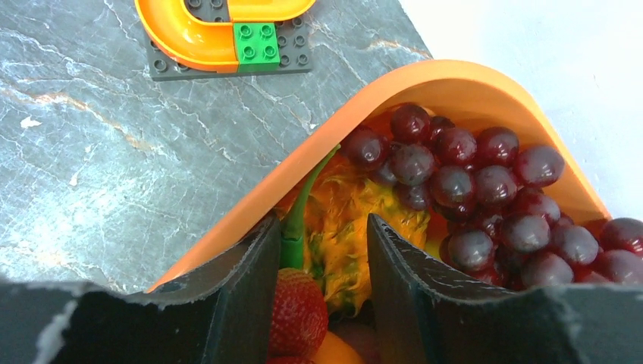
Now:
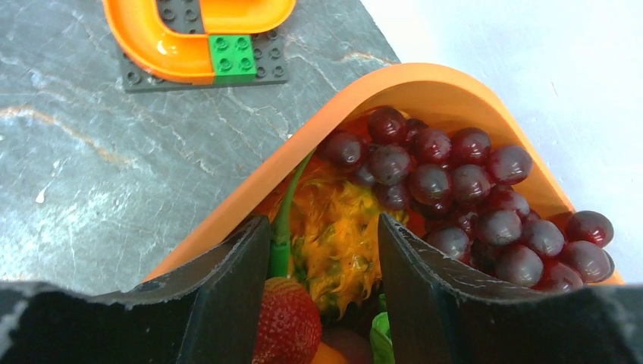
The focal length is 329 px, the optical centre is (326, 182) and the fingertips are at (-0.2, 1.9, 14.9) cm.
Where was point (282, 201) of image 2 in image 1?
[297, 197]
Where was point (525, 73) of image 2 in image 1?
[561, 65]
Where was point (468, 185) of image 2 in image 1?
[493, 187]
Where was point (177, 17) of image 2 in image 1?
[203, 5]
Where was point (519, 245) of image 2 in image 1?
[547, 252]
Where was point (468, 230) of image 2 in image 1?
[492, 234]
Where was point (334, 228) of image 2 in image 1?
[353, 226]
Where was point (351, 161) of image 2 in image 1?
[371, 160]
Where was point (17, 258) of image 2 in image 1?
[53, 237]
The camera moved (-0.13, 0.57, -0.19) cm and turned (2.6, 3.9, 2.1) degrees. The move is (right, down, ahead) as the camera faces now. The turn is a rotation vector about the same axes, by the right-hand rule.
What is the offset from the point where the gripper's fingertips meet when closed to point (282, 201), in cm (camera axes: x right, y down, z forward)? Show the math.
Same point in image 1: (297, 197)
Lens distortion: small
Without the rotation = (297, 197) rotated by (-2.6, -3.9, -2.1) degrees = (275, 214)
Shift in y = 214 - 201 = 13 px
Pixels from centre = 214 - 182 = 32 px
Depth = (focal length × move down - pixels from centre × move ahead) / shift = (329 × 0.57 - 32 × (-0.19)) / 13 = (187.53 - (-6.08)) / 13 = 193.61 / 13 = 14.9 cm
Right of the camera = (x - centre x) × depth / focal length = (282 - 326) × 14.9 / 329 = -2.0 cm
Down from the camera = (y - centre y) × depth / focal length = (201 - 182) × 14.9 / 329 = 0.9 cm
From the fingertips = (right, down, depth) - fingertips = (-2.0, 0.9, 14.9) - (-0.2, 1.9, 14.9) = (-1.8, -1.0, 0.0) cm
Would the fingertips close on that exact spot? maybe
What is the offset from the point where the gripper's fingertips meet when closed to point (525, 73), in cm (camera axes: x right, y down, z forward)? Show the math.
Same point in image 1: (561, 65)
Lens distortion: small
Without the rotation = (561, 65) rotated by (-2.6, -3.9, -2.1) degrees = (522, 79)
Shift in y = 79 - 73 = 6 px, too small to triangulate
Estimated depth ≈ 29.4 cm
Right of the camera ≈ 18.0 cm
Down from the camera ≈ -9.9 cm
From the fingertips = (right, down, depth) - fingertips = (18.0, -9.9, 29.4) - (-0.2, 1.9, 14.9) = (18.2, -11.8, 14.5) cm
Would the fingertips close on that exact spot? no
